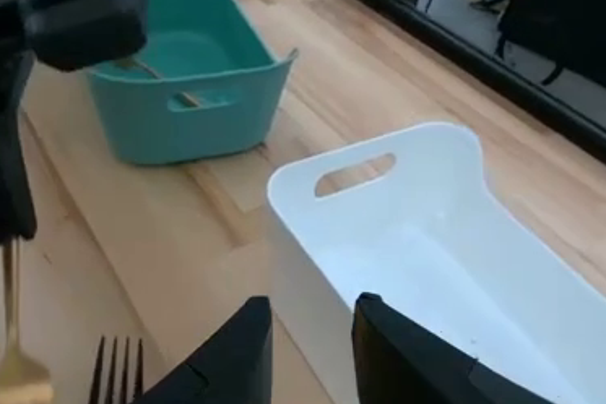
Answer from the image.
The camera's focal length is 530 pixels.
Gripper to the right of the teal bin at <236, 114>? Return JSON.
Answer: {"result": true}
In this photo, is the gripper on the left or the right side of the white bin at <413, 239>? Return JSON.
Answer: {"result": "left"}
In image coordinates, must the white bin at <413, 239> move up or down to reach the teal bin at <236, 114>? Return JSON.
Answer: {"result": "up"}
